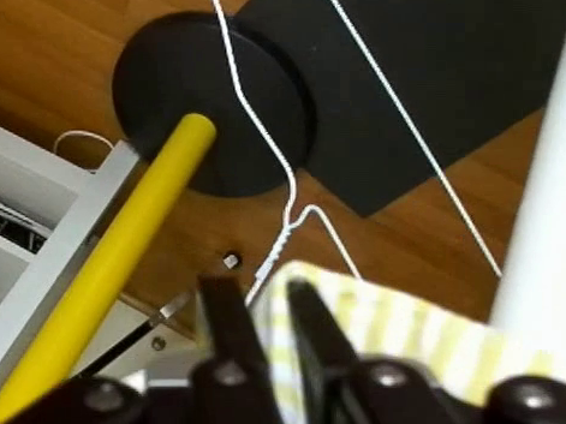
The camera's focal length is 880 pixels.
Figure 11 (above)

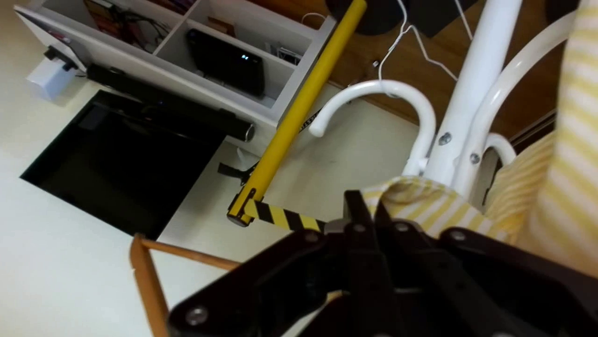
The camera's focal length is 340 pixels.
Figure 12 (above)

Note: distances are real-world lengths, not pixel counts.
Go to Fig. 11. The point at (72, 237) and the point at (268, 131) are 36 centimetres apart.
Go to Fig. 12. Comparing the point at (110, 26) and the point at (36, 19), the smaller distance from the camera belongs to the point at (36, 19).
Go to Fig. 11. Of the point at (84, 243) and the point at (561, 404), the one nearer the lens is the point at (561, 404).
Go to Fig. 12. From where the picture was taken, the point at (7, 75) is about 167 centimetres away.
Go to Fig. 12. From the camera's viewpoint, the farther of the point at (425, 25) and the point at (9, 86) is the point at (9, 86).
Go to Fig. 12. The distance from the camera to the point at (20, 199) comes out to 148 centimetres.
